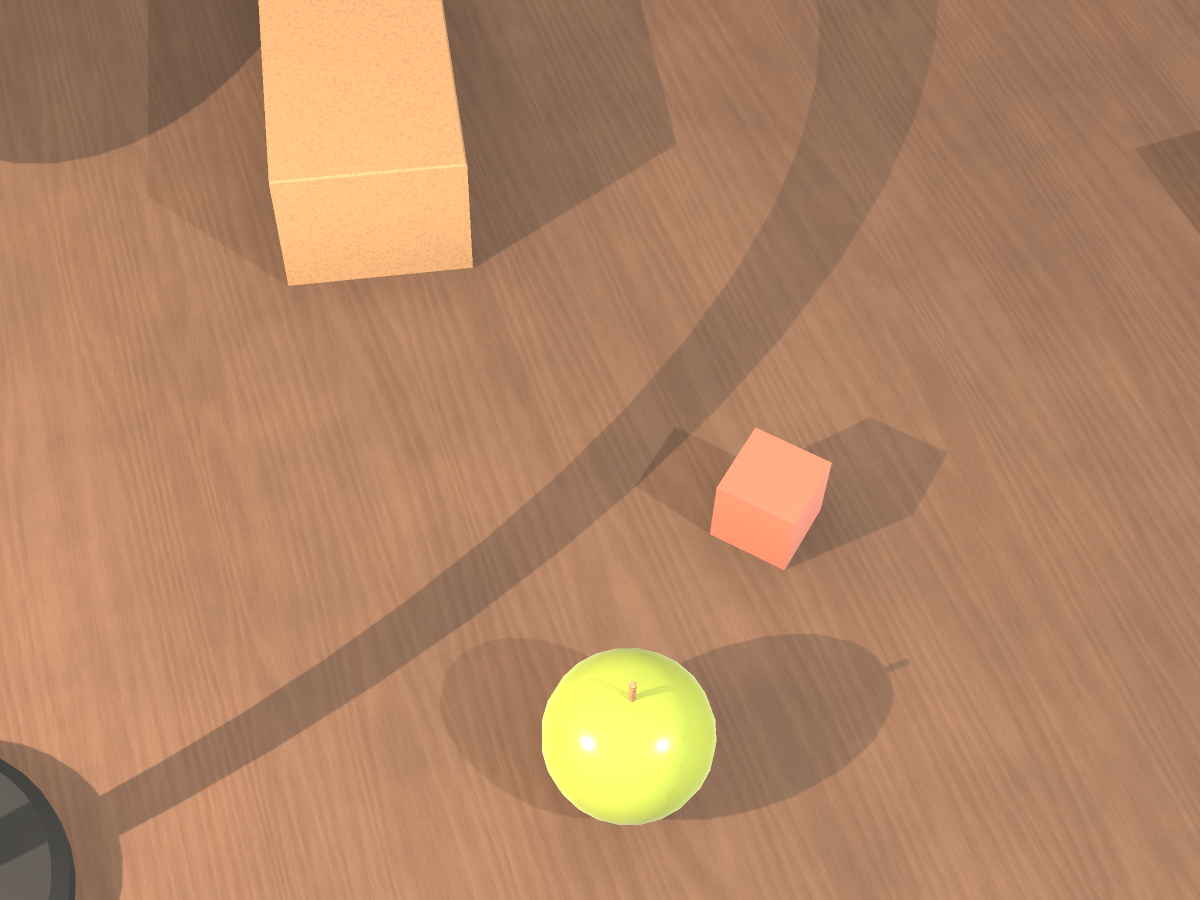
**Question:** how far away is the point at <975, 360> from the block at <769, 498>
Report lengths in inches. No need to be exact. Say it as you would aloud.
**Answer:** Five inches.

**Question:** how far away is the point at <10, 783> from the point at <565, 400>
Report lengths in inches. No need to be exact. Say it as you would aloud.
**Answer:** Ten inches.

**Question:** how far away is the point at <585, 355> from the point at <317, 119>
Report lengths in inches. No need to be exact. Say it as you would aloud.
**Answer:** Six inches.

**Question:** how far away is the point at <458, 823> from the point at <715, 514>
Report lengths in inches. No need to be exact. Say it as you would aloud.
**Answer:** Six inches.

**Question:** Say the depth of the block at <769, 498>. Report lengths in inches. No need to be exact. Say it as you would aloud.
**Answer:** Twenty-five inches.

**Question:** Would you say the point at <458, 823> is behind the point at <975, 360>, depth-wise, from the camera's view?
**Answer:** No.

